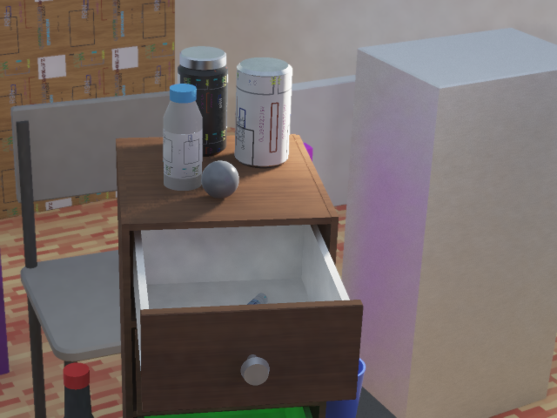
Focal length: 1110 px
measured depth of the can seen at (263, 111) (metres) = 1.31
measured depth of the jar seen at (209, 92) (metres) = 1.34
measured depth of the ball seen at (219, 179) (metres) = 1.24
measured depth of the surface at (386, 396) (metres) = 2.80
measured depth of the surface at (419, 193) (metres) = 2.52
measured depth of the bottle seen at (183, 139) (metres) = 1.25
